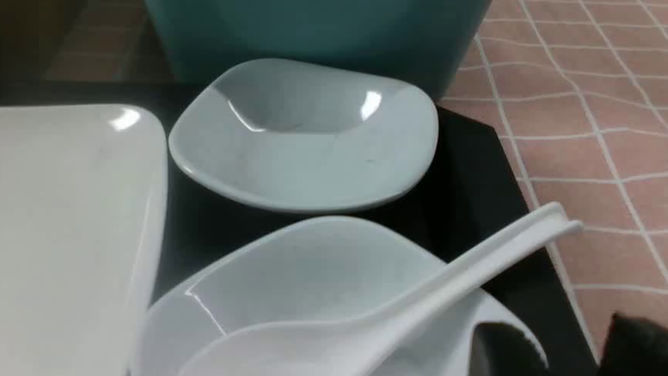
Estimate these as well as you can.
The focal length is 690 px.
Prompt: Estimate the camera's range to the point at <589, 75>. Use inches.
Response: 18.9 in

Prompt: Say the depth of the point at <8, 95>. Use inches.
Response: 15.6 in

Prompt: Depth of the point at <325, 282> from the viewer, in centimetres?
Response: 29.0 cm

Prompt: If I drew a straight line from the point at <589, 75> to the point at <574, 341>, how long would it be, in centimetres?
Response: 27.1 cm

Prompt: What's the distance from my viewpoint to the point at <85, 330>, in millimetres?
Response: 271 mm

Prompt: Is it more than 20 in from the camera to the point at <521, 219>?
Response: no

